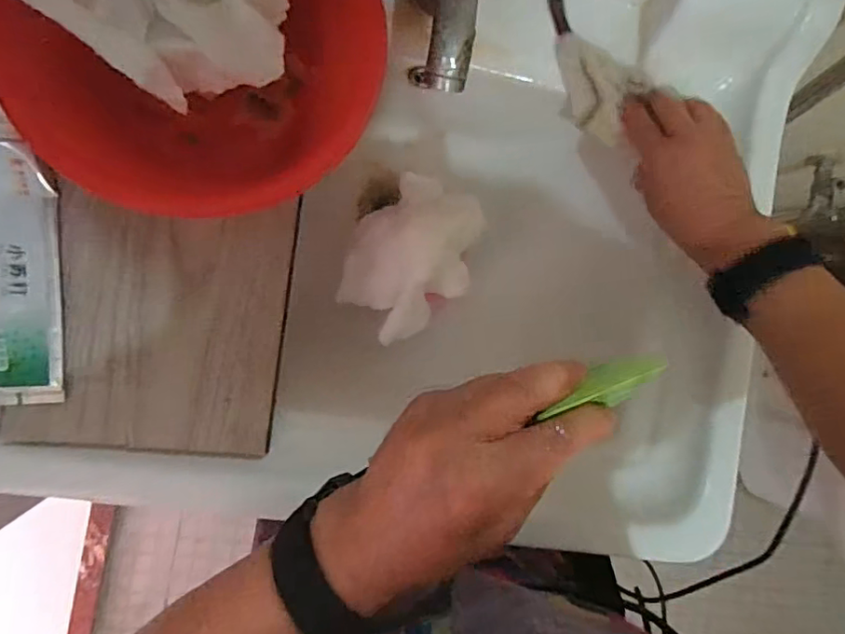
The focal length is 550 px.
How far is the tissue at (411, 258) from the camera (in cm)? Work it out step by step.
Edge pixels: (436, 180), (382, 345)
Actual size ≈ 13.9 cm
Apparent size = √((436 − 382)² + (345 − 180)²) = 174 px
Depth = focal length × actual size ÷ apparent size = 550 × 13.9 ÷ 174 = 43.9 cm
